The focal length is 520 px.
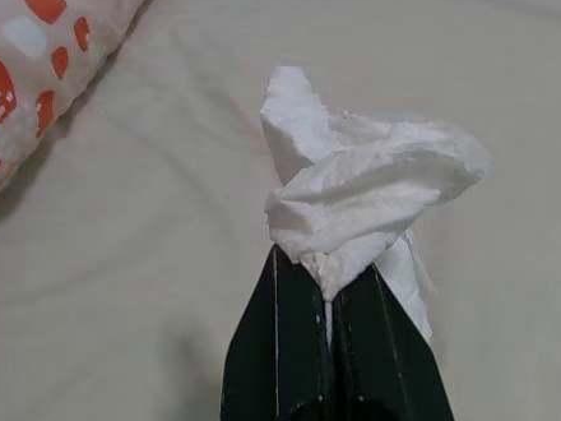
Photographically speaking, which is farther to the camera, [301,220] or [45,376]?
[45,376]

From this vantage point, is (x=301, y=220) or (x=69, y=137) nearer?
(x=301, y=220)

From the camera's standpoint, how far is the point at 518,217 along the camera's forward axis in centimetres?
38.6

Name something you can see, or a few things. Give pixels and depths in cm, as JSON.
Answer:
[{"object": "crumpled white tissue", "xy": [366, 185], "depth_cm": 9.4}]

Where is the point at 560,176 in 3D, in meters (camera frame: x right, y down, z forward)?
(0.236, -0.029, 0.441)

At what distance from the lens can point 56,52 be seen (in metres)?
0.31

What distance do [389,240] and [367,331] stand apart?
0.069 ft

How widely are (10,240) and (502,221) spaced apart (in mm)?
325

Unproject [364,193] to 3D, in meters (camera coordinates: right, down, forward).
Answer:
(0.015, -0.003, 0.095)

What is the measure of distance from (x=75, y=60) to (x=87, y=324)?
0.602ft

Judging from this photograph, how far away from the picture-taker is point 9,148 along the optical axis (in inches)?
10.69

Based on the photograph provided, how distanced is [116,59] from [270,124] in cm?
37.9

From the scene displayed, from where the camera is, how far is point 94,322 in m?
0.26

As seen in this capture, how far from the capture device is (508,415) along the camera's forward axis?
0.853 ft

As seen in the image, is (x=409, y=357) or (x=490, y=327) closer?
(x=409, y=357)

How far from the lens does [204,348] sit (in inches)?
10.25

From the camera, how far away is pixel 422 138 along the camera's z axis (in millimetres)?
98

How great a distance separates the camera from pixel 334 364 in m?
0.07
